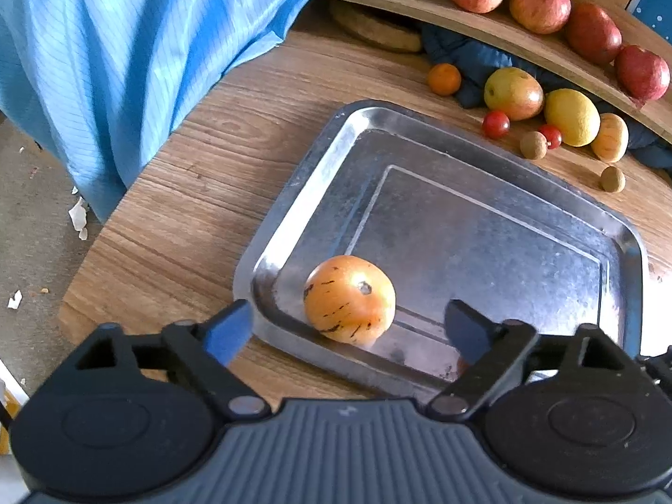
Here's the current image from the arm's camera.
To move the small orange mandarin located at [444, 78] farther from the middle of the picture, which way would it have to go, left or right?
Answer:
Right.
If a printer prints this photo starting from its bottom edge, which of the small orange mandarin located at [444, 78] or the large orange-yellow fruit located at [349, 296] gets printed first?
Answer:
The large orange-yellow fruit.
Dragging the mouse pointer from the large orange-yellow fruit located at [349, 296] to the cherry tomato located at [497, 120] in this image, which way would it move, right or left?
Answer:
Right.
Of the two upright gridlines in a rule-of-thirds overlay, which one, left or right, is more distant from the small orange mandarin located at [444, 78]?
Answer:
Left.
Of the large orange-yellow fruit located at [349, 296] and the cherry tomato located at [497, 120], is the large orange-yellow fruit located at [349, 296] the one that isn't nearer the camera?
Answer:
No.
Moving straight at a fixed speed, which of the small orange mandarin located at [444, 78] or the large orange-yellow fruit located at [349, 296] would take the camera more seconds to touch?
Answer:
The small orange mandarin.
